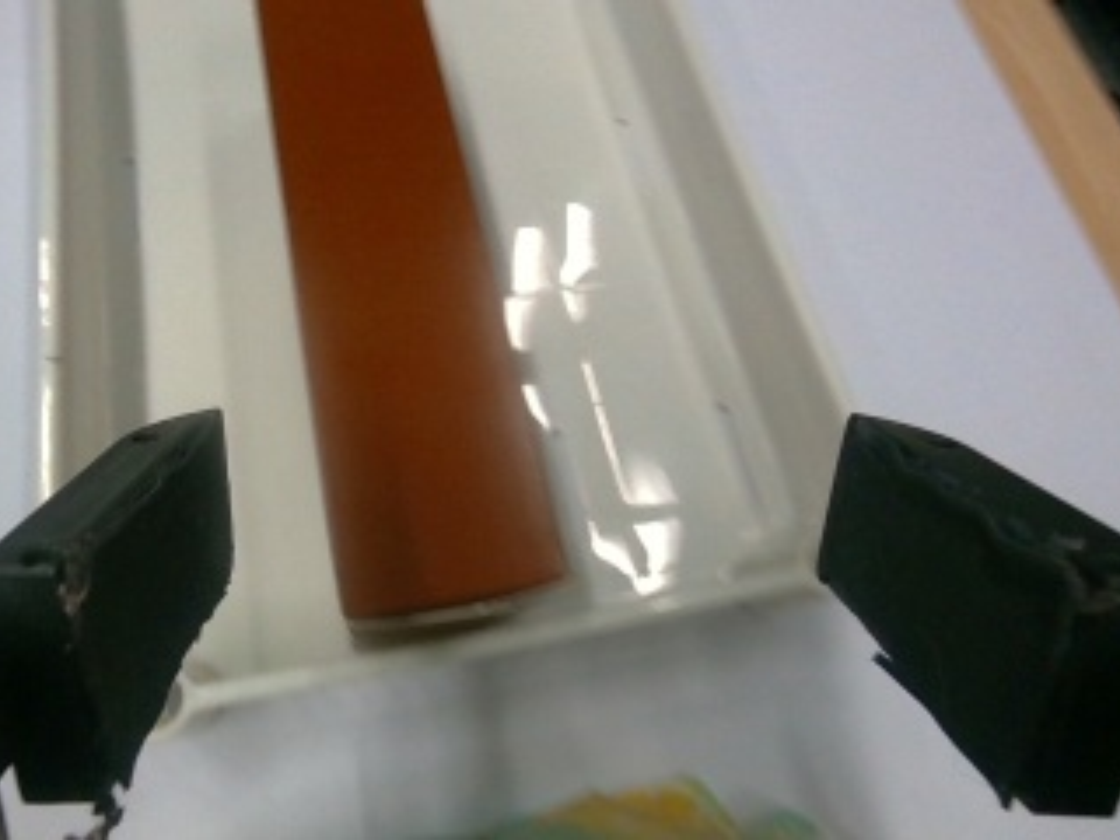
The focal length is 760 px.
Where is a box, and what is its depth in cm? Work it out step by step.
Location: (411, 316)
Opposite edges: (301, 326), (497, 290)
Size in pixels = sqrt((497 - 301)^2 + (326 - 290)^2) = 199 px
True size ≈ 4.7 cm
Depth = focal length * true size / size in pixels = 760 * 4.7 / 199 = 17.9 cm
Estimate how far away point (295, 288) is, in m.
0.18
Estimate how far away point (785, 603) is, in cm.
22.3
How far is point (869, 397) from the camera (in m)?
0.25
